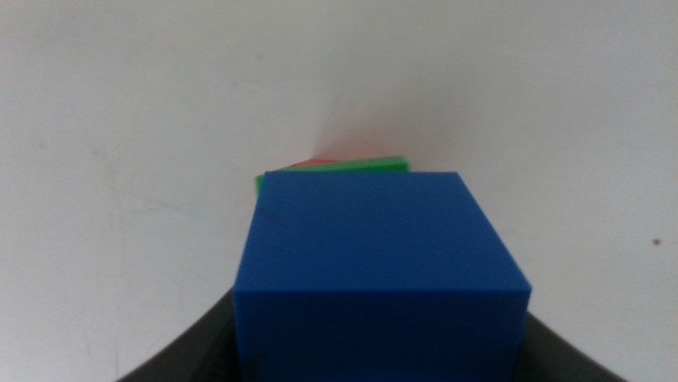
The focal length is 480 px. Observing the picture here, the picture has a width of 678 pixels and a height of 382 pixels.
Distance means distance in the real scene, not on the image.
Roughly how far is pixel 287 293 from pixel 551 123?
209 mm

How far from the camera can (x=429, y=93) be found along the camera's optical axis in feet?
0.807

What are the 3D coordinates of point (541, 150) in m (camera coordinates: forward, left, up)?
(0.246, -0.107, 0.022)

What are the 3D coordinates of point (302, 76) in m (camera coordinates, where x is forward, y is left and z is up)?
(0.248, 0.015, 0.060)

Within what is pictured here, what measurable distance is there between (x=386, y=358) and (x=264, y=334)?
2.3cm

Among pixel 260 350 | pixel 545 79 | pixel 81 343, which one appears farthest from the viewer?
pixel 81 343

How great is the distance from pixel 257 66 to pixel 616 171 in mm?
191

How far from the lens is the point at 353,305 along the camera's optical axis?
8.3 centimetres

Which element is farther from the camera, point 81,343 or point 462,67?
point 81,343

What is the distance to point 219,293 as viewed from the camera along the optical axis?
0.850 ft

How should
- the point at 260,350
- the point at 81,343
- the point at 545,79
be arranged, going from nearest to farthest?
the point at 260,350
the point at 545,79
the point at 81,343

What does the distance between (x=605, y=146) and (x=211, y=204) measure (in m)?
0.206

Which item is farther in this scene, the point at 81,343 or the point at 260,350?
the point at 81,343

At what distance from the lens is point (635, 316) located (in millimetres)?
249

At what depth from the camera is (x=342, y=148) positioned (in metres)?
0.250

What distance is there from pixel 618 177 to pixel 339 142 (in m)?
0.143

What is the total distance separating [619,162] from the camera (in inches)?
9.62

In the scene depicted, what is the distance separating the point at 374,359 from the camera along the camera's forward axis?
0.088 m

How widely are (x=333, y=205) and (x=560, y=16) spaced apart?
195 millimetres

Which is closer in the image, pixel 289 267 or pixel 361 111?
pixel 289 267

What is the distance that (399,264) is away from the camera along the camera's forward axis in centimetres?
9.0

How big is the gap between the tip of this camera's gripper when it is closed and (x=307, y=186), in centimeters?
3.6

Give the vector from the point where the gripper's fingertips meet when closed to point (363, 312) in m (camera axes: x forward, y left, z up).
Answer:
(-0.035, 0.002, 0.011)

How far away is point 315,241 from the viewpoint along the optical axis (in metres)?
0.095

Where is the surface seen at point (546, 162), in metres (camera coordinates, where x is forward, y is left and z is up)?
(0.246, -0.110, 0.016)

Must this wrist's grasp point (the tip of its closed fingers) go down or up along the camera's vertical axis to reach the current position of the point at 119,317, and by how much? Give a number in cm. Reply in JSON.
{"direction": "down", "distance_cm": 3.6}

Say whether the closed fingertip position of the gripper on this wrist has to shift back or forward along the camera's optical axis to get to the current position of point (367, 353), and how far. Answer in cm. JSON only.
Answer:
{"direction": "back", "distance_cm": 3.1}
